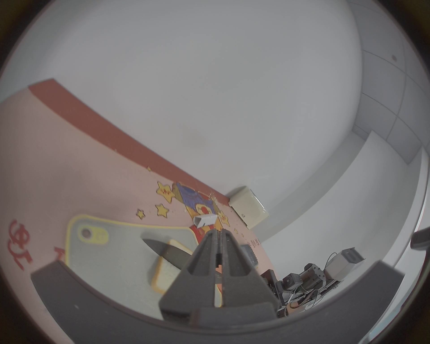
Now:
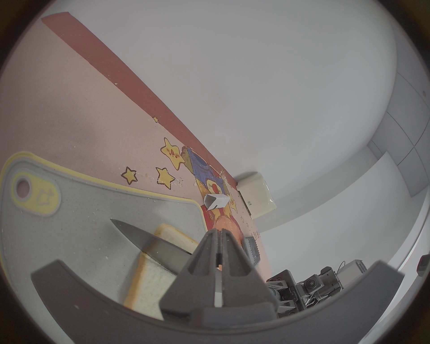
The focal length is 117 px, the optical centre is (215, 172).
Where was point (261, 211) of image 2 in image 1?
[256, 221]
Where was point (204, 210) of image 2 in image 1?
[194, 229]
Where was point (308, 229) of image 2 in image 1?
[312, 226]
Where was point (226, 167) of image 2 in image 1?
[215, 188]
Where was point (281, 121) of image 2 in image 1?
[253, 140]
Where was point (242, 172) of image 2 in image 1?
[233, 188]
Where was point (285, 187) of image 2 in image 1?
[279, 192]
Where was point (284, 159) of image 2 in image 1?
[267, 169]
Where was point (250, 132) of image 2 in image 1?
[227, 156]
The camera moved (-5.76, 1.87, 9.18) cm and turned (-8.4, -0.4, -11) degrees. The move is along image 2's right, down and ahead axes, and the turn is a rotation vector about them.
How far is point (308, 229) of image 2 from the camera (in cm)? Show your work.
Same point in image 1: (312, 226)
Lens distortion: too large to triangulate
Depth ≈ 101.6 cm
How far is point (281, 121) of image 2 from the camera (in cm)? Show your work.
Same point in image 1: (253, 140)
Lens distortion: too large to triangulate
Depth ≈ 42.7 cm
